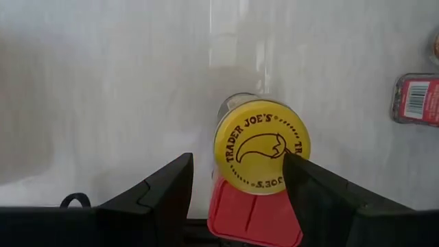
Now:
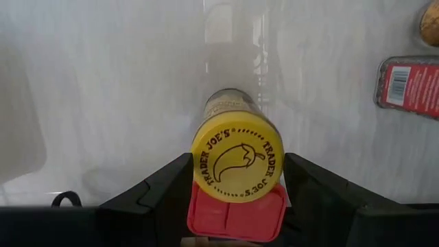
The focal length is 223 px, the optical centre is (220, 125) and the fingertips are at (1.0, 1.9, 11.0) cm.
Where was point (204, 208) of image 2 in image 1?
[228, 202]
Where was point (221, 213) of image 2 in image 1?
[245, 208]
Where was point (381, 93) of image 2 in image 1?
[397, 108]
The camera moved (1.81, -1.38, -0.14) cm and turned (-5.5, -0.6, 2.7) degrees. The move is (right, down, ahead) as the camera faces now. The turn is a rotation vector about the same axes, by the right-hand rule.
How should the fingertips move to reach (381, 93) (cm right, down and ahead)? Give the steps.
Match in image 1: (397, 108)
Lens distortion: small
Corrected for the turn = (397, 108) rotated by (5.5, 0.6, -2.7) degrees = (402, 77)
Disparity in x = 402 - 381 = 21 px
Pixels from centre = 402 - 220 = 182 px
Depth = (focal length * move right - pixels from centre * move ahead) / disparity = (223 * 1.81 - 182 * (-0.14)) / 21 = (403.63 - (-25.48)) / 21 = 429.11 / 21 = 20.4 cm
Right of the camera = (x - centre x) * depth / focal length = (381 - 220) * 20.4 / 223 = 14.7 cm
Down from the camera = (y - centre y) * depth / focal length = (93 - 125) * 20.4 / 223 = -2.9 cm
From the fingertips = (right, down, depth) - fingertips = (14.7, -2.9, 20.4) - (1.0, 1.9, 11.0) = (13.7, -4.8, 9.4) cm
Is that point where the fingertips would close? no
